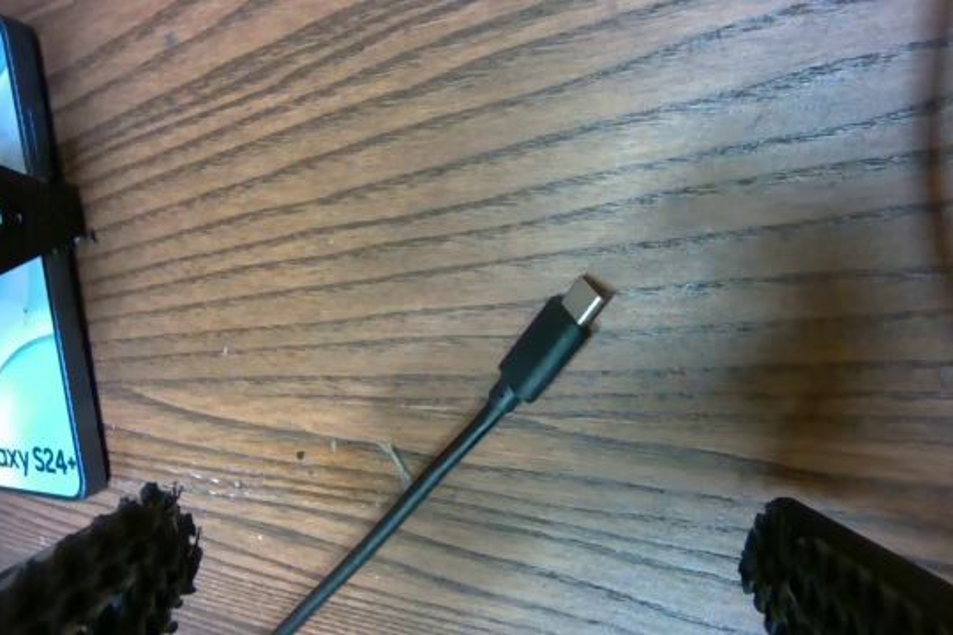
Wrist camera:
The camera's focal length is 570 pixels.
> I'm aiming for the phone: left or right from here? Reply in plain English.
Left.
